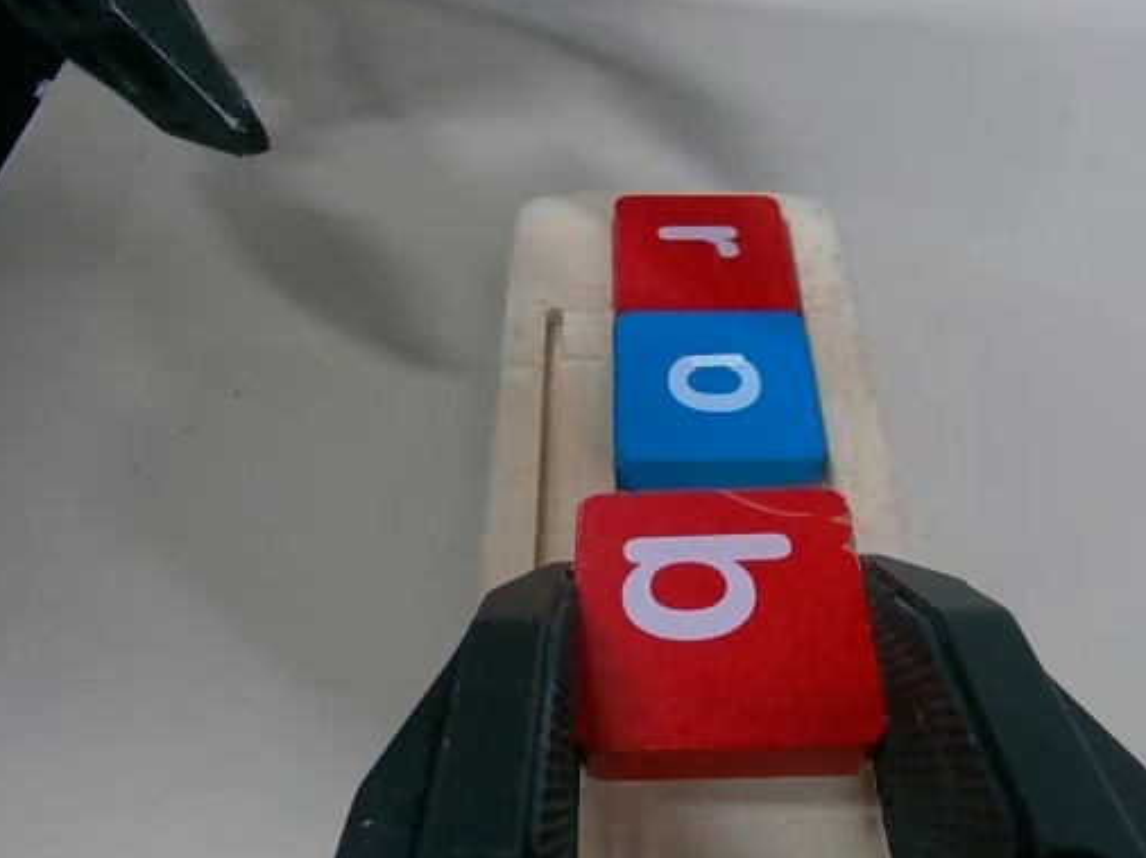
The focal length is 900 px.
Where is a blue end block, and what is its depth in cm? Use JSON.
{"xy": [719, 413], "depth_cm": 13.2}
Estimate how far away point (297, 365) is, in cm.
15.4
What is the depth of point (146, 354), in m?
0.156
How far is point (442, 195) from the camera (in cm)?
18.1
